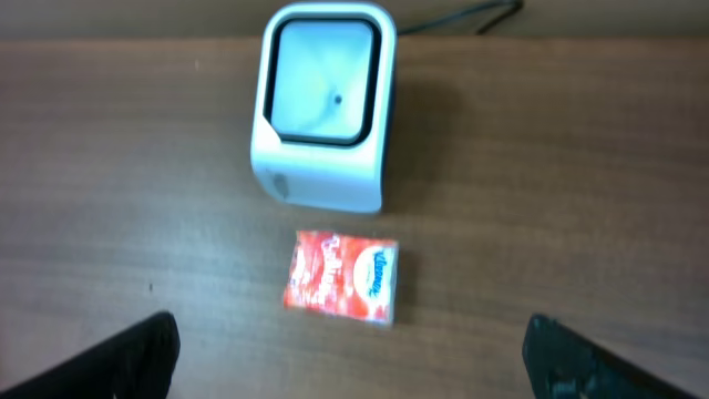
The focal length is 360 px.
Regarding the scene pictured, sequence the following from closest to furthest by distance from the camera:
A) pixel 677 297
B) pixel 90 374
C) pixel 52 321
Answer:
pixel 90 374 < pixel 677 297 < pixel 52 321

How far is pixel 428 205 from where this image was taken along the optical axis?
27.0cm

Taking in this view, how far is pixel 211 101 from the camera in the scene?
338mm

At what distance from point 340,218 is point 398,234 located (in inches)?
1.80

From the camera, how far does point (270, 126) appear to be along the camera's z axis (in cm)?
23.6

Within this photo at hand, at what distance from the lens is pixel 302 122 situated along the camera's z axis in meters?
0.231

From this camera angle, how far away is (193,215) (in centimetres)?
30.0

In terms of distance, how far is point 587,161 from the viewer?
26.2 centimetres

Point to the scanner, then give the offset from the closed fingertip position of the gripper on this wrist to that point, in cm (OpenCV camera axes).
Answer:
[325, 166], offset (-1.6, -5.5, 13.3)

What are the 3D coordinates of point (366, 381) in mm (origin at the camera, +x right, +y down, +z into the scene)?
(10, 121, 236)

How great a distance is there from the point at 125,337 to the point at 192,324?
0.706 feet

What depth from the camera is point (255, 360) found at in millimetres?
252

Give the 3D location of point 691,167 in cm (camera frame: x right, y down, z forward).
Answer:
(23.7, -2.1, 24.8)

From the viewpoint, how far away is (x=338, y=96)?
0.227m

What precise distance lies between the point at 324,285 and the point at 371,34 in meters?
0.161

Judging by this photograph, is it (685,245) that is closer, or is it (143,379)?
(143,379)

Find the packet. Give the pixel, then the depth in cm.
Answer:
[340, 276], 23.1 cm

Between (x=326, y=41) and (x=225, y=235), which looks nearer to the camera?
(x=326, y=41)

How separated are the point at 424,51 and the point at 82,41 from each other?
379 millimetres
